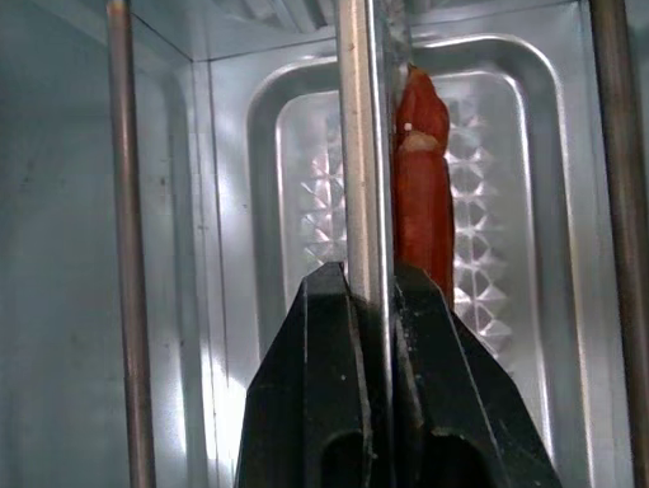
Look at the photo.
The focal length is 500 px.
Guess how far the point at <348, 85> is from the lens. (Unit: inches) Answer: Approximately 3in
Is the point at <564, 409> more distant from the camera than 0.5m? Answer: No
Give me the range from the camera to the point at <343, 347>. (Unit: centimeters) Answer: Approximately 7cm
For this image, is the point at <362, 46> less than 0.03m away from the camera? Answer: No
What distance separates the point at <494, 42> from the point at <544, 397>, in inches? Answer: Approximately 6in
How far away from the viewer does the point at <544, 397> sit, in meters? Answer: Approximately 0.23m
